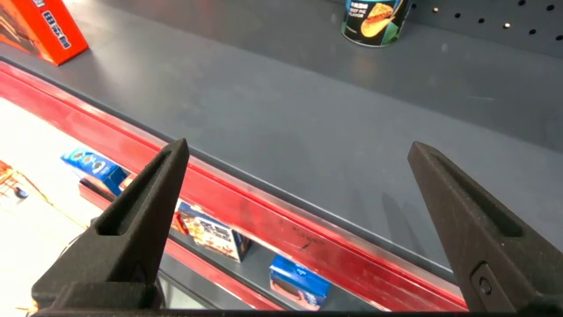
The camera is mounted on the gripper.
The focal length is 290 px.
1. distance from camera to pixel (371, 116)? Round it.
roughly 29 centimetres
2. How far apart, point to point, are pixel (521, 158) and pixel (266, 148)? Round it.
roughly 25 centimetres
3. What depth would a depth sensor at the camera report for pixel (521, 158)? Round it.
roughly 28 centimetres
